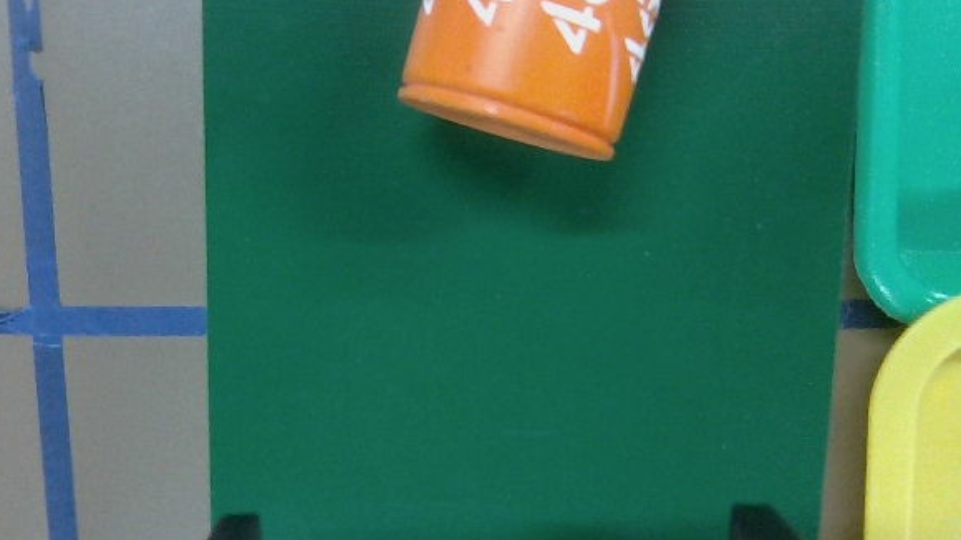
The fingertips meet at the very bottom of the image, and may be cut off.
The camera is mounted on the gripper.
Operator question: how far should I jog the arm left/right and up/down to center on the green tray @ <907, 192>?
[A] right: 139 millimeters and down: 69 millimeters
[B] left: 139 millimeters and up: 69 millimeters
[C] right: 139 millimeters and up: 69 millimeters
[D] left: 139 millimeters and down: 69 millimeters
Answer:
C
After a 37 millimeters push forward along its pointing axis, is the end effector still shy of the green tray @ <907, 192>?
[A] Yes
[B] No
Answer:
A
